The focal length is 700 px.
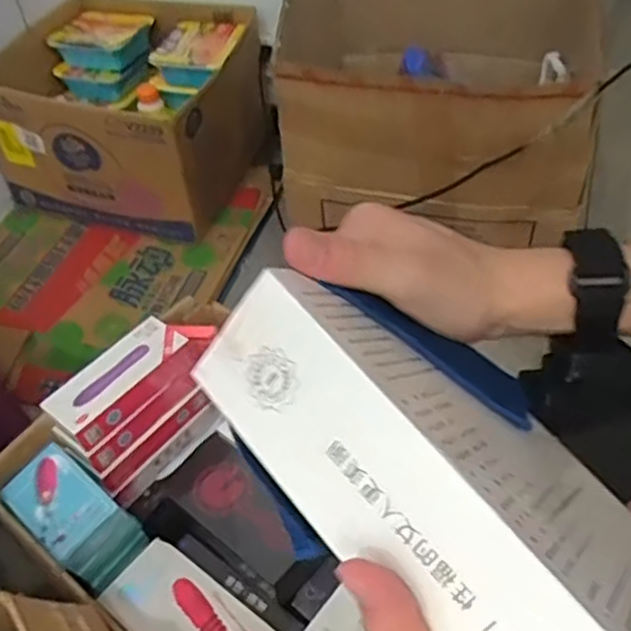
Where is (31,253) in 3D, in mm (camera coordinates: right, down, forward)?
(-537, -117, 1328)

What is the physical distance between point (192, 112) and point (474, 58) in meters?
0.504

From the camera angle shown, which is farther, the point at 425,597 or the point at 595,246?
the point at 595,246

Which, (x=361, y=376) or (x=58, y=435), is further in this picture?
(x=58, y=435)

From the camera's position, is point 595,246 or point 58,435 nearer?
point 595,246

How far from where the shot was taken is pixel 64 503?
79.3 cm

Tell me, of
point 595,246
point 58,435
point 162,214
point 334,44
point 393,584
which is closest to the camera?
point 393,584

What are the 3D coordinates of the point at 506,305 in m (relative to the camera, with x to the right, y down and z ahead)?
(0.092, -0.005, 0.336)

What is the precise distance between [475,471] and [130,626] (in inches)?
25.65

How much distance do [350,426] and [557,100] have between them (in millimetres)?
726

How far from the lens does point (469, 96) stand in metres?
0.869

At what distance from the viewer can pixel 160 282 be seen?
1252mm

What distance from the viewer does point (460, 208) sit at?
3.225 ft

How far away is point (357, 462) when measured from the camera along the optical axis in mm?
264

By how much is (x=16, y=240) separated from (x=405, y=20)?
856 mm

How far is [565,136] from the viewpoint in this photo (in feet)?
2.982

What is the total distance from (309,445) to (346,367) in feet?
0.118

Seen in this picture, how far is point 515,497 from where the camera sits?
255mm

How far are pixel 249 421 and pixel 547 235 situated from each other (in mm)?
808

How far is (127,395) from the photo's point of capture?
2.782 ft

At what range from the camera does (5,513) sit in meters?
0.787

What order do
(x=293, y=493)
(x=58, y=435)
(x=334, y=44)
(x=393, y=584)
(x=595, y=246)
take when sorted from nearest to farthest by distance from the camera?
(x=393, y=584) < (x=293, y=493) < (x=595, y=246) < (x=58, y=435) < (x=334, y=44)

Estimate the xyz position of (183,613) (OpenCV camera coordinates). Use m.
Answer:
(-0.149, 0.337, 0.779)
